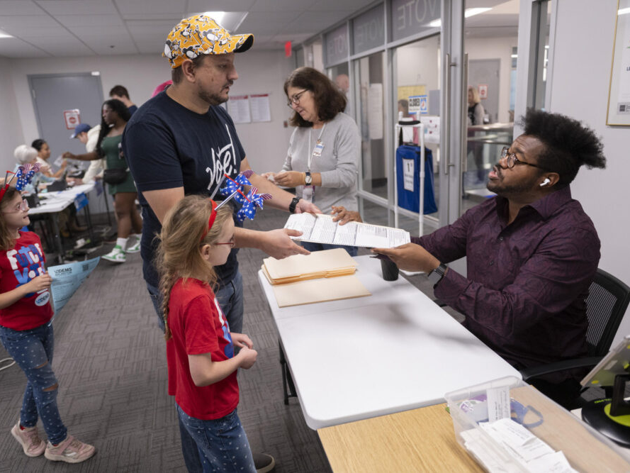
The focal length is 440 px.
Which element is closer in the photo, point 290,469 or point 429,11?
point 290,469

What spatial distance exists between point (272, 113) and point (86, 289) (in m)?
4.97

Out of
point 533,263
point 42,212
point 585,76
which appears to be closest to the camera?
point 533,263

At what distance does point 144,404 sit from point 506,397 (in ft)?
6.63

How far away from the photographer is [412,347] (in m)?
1.27

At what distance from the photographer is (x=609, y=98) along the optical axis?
2147 mm

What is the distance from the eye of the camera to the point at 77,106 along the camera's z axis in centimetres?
713

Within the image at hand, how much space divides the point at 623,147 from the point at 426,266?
143 centimetres

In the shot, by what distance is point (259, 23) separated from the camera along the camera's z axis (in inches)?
207

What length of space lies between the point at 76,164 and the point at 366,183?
4.29m

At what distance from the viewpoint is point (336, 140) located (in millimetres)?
2495

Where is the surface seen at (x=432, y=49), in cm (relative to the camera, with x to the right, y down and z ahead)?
(97, -154, 367)

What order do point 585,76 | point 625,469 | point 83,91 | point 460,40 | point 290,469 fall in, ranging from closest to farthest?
point 625,469, point 290,469, point 585,76, point 460,40, point 83,91

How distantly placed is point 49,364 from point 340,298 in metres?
1.30

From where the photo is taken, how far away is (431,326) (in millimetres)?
1388

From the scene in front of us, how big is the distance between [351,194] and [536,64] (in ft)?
4.49

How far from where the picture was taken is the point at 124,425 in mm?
2207

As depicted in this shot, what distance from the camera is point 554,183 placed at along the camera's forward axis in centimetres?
141

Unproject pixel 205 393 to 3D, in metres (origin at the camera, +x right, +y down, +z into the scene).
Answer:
(-0.30, 0.43, 1.21)

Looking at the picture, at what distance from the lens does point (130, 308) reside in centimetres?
359

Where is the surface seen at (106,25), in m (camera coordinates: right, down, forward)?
(-2.26, -2.29, 4.75)

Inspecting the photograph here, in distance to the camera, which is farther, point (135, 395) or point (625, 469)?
point (135, 395)

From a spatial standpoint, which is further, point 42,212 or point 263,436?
point 42,212
